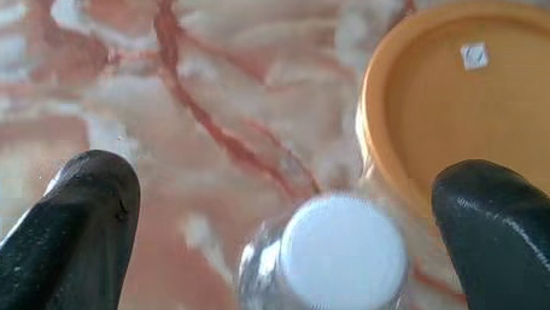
### Is the width of the white cap at (x=343, y=250) shorter than 4 cm?
Yep.

### If the bottle at (x=321, y=276) marks the destination, how far should the white cap at (x=343, y=250) travel left/right, up/down and forward/back as the camera sees it? Give it in cm. Count right and up and forward as positive.
(-0.5, -0.5, -0.2)

